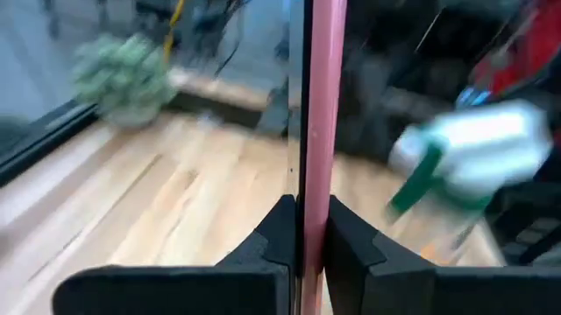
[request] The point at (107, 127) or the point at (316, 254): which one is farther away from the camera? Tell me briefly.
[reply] Looks like the point at (107, 127).
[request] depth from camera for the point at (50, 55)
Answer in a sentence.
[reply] It's about 211.5cm away.
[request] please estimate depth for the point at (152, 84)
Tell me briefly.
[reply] 44.8cm, roughly.
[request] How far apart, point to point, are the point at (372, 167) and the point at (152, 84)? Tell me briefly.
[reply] About 42.9cm apart.
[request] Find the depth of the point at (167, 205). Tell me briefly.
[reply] About 39.8cm from the camera.
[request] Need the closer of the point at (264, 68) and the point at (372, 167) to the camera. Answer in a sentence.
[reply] The closer one is the point at (372, 167).
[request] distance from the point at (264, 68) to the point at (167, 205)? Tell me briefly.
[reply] Straight line: 246.3cm.
